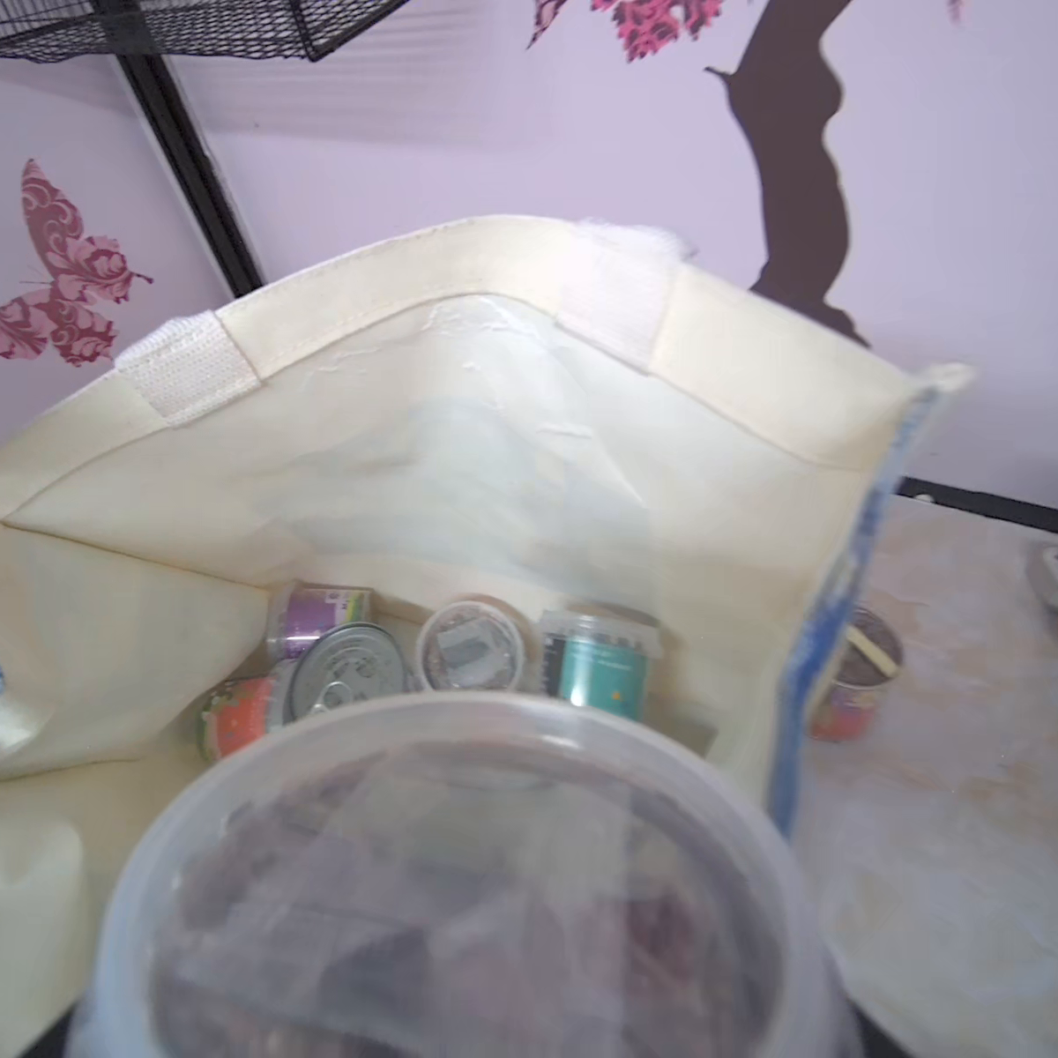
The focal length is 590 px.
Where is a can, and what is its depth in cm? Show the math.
Location: (352, 666)
Edges: (290, 680), (400, 652)
Size in the image = √((400 − 290)² + (680 − 652)²) = 114 px
Physical size ≈ 7.1 cm
Distance from the camera = focal length × physical size / size in the image = 590 × 7.1 / 114 = 36.7 cm
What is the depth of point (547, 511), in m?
0.29
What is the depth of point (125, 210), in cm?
61.9
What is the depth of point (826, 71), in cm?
35.1
